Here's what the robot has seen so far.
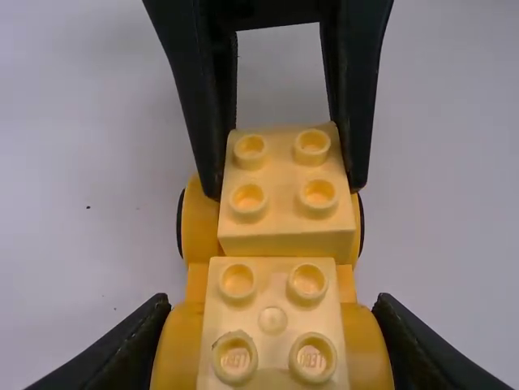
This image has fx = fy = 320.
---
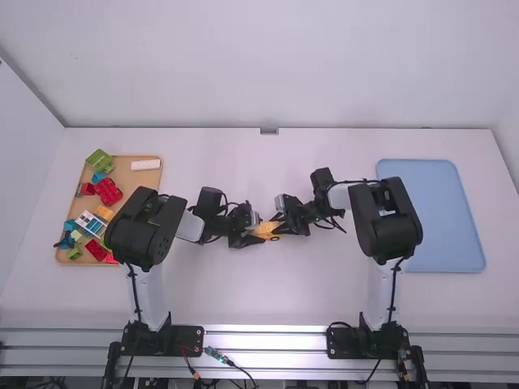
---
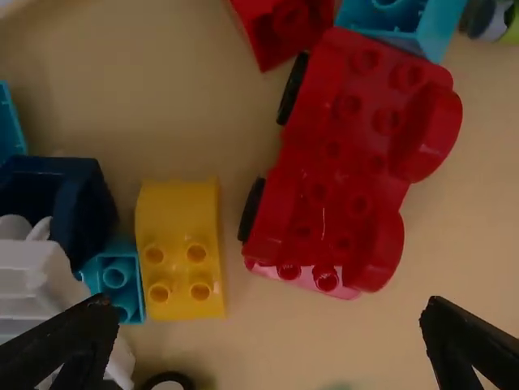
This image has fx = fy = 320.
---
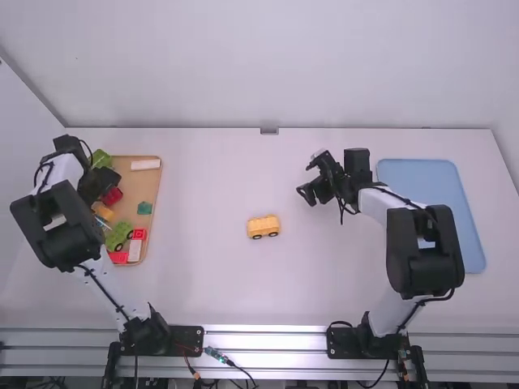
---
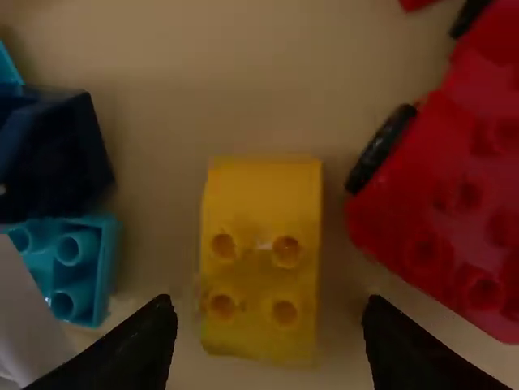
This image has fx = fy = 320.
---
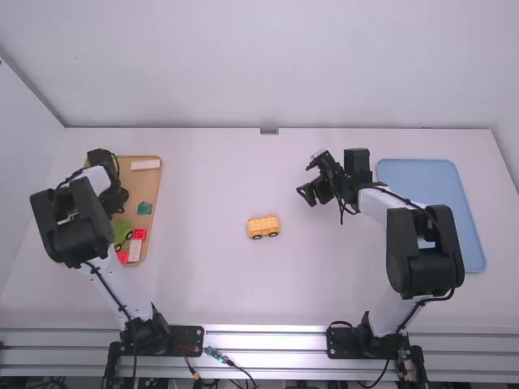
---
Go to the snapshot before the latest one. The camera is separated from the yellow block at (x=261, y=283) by 8.2 cm.
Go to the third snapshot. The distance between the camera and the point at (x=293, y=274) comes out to 12.8 cm.
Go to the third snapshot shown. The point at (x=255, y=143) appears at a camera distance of 13.6 cm.
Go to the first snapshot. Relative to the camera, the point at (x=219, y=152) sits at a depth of 8.7 cm.
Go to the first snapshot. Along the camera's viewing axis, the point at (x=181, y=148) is 15.2 cm out.
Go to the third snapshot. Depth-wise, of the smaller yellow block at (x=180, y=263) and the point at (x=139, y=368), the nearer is the smaller yellow block at (x=180, y=263).
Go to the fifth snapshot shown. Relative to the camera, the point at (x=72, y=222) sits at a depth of 9.5 cm.
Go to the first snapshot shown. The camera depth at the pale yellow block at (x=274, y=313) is 7.1 cm.
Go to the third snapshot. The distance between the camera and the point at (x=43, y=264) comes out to 8.7 cm.
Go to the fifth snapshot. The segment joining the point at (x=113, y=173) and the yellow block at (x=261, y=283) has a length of 6.8 cm.
